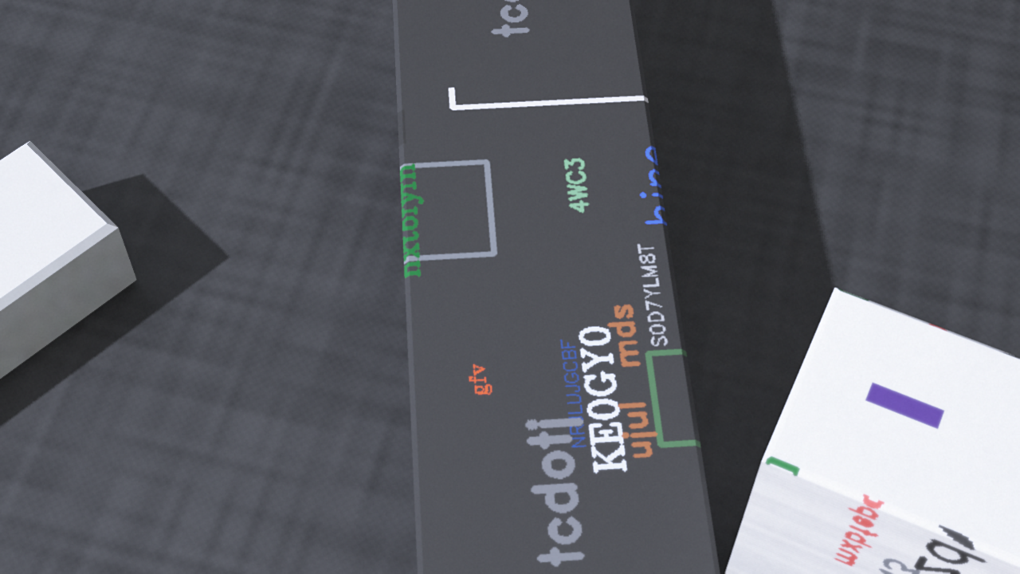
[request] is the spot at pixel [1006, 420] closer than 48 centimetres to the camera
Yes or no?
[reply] Yes
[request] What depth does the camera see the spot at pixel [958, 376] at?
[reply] It's 19.7 centimetres away.
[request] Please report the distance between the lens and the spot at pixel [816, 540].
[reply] That's 20.1 centimetres.
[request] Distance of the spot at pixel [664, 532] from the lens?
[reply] Depth: 22.2 centimetres.
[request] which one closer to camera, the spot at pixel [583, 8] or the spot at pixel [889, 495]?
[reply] The spot at pixel [889, 495] is nearer the lens.
